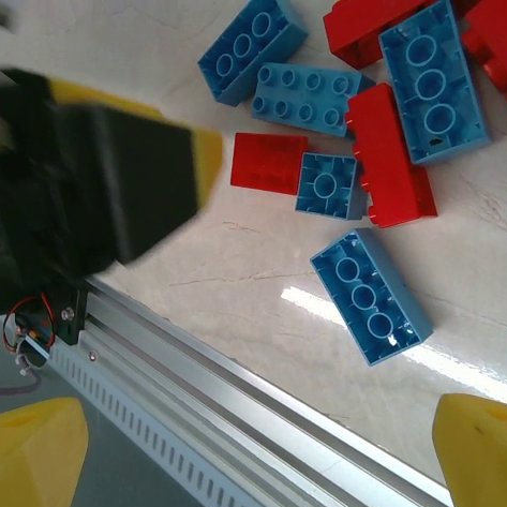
Does the end effector need a leftward or rightward shift to align with the red studded plastic brick at (398, 184)?
[A] right [B] left
A
How far should the hand move laterally to line up with the blue lego brick at (386, 321)?
[A] 6.7 centimeters right [B] 6.7 centimeters left
A
Alignment to the small blue plastic brick at (302, 97), two components please: lateral and vertical.
[A] 2.5 centimeters left / 5.1 centimeters down [B] 2.5 centimeters left / 5.1 centimeters up [C] 2.5 centimeters right / 5.1 centimeters up [D] 2.5 centimeters right / 5.1 centimeters down
C
In the approach direction, what's the distance between the fingertips and the red studded plastic brick at (398, 184)?
[A] 11.5 centimeters [B] 25.1 centimeters [C] 2.4 centimeters [D] 5.3 centimeters
A
What's the approach distance from the fingertips to the small blue plastic brick at (302, 97)?
[A] 24.6 centimeters [B] 17.4 centimeters
B
How far in front of the end effector tip, along its axis, is the blue lego brick at (386, 321)?
[A] 5.5 centimeters [B] 11.0 centimeters [C] 22.2 centimeters
B
